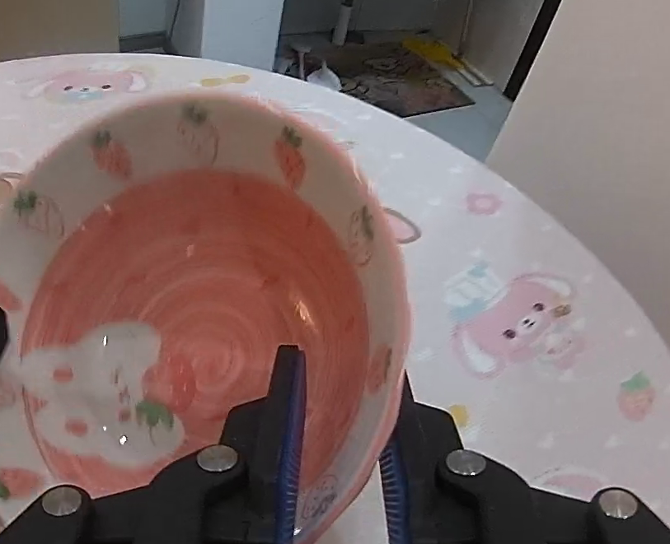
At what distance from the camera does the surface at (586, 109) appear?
38.3 cm
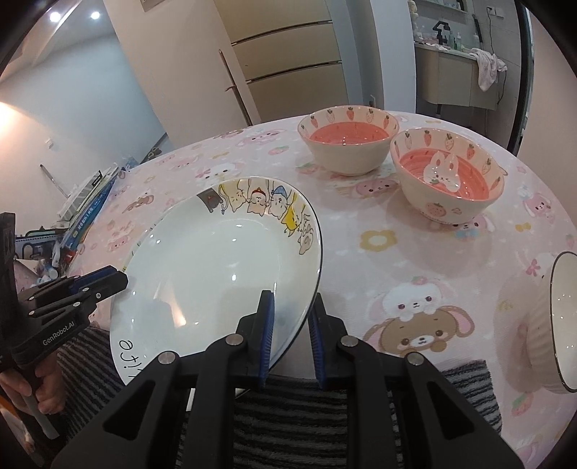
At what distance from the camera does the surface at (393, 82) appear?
95.9 cm
